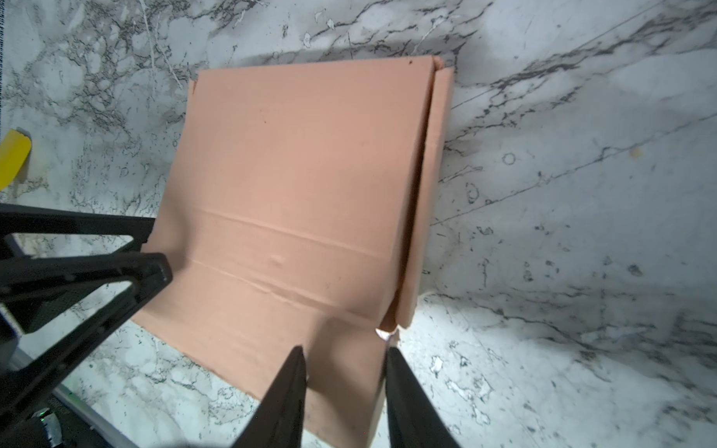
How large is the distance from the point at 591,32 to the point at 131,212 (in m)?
0.378

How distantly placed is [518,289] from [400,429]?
9.6 cm

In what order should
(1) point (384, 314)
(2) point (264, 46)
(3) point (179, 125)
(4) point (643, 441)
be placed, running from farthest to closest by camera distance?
1. (3) point (179, 125)
2. (2) point (264, 46)
3. (4) point (643, 441)
4. (1) point (384, 314)

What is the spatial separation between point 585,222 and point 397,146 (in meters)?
0.098

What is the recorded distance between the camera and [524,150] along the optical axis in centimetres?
13.3

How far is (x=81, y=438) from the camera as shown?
0.283m

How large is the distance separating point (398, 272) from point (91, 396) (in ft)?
1.316

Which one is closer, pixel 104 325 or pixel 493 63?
pixel 104 325

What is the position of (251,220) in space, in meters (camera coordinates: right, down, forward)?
(-0.049, -0.002, 0.117)

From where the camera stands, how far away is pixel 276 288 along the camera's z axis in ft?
0.356

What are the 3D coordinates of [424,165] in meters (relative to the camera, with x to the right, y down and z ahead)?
(0.025, -0.021, 0.102)

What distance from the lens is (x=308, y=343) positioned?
0.101m

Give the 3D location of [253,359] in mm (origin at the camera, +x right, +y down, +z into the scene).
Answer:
(-44, 53, 109)

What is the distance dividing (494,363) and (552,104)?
124mm

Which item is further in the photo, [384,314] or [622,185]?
[622,185]

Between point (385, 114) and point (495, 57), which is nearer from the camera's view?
point (385, 114)

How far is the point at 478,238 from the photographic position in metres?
0.142

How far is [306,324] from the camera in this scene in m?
0.102

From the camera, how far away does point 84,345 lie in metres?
0.105

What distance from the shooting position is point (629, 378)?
0.399 ft

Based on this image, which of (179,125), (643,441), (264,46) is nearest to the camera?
(643,441)

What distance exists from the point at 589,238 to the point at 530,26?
0.101 meters

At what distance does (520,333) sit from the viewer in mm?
136
